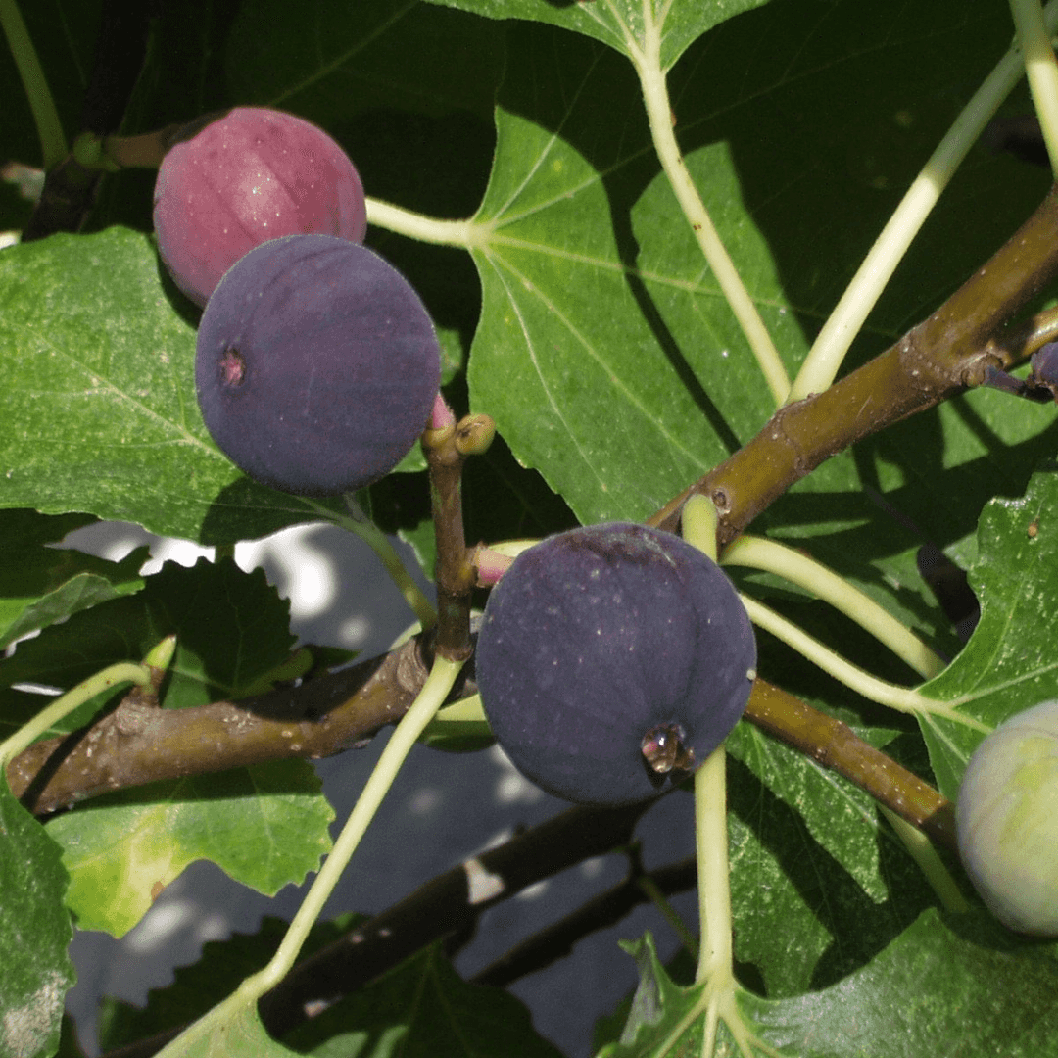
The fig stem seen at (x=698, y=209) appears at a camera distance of 31.8 centimeters.
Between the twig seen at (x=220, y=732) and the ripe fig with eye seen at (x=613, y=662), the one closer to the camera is the ripe fig with eye.
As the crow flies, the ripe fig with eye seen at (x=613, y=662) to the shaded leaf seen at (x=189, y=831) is 15.9 centimeters.
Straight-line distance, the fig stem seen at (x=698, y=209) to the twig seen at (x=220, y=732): 12.6 centimeters.
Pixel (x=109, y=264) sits 34.4 centimeters from the camera.
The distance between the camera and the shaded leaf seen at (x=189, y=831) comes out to 37.5 centimeters.
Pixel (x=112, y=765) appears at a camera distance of 33.7 centimeters.
